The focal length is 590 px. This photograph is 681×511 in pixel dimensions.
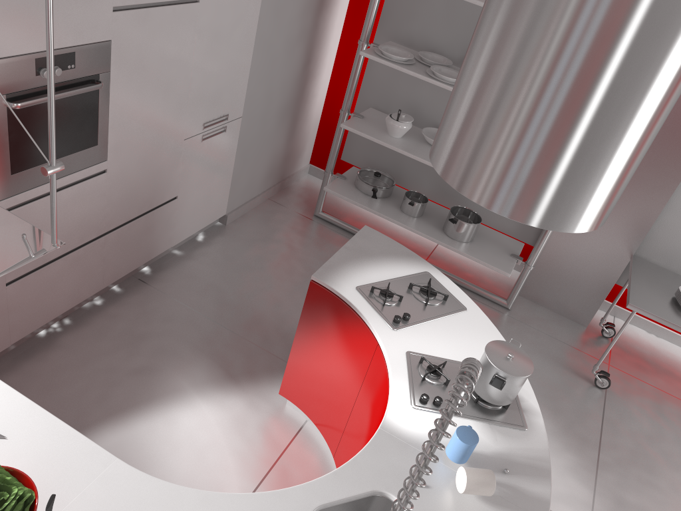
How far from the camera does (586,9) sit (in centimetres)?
149

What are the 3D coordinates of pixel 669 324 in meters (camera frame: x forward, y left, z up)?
(3.50, -1.95, -0.41)

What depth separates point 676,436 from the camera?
3.72 m

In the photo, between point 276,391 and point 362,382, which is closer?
point 362,382

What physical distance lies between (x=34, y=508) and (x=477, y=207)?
3.73 m

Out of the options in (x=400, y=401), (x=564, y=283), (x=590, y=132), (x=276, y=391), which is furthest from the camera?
(x=564, y=283)

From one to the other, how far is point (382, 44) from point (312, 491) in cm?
322

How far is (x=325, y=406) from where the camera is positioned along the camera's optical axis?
112 inches

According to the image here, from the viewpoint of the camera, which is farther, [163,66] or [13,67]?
[163,66]

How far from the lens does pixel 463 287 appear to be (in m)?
4.49

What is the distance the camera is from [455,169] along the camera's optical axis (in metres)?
1.88

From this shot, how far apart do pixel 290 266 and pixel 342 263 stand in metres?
1.44

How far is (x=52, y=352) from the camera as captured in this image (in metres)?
3.04

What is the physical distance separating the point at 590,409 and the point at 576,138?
2.62 m

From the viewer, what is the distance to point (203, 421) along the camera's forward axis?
115 inches

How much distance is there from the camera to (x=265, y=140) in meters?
4.38

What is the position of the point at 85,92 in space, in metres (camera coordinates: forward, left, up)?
(2.60, 1.12, 0.72)

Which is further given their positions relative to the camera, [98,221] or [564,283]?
[564,283]

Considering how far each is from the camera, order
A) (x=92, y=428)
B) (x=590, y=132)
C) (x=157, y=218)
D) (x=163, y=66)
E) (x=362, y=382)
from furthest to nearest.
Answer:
(x=157, y=218) → (x=163, y=66) → (x=92, y=428) → (x=362, y=382) → (x=590, y=132)

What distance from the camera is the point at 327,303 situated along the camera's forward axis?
8.70 ft

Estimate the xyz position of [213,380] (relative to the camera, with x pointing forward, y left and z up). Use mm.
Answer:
(3153, 677, -667)

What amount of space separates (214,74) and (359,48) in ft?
3.73

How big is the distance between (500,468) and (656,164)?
2679 mm
